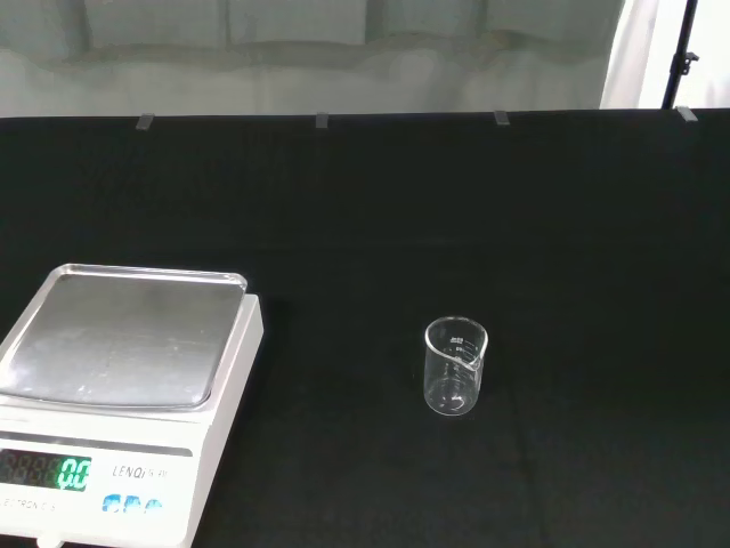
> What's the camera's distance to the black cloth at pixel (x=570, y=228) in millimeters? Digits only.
834
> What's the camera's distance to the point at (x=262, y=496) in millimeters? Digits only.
559
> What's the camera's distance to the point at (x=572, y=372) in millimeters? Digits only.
661
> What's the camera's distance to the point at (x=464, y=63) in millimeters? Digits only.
1226
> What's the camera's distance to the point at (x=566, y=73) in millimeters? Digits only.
1234
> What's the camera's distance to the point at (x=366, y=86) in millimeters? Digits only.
1252
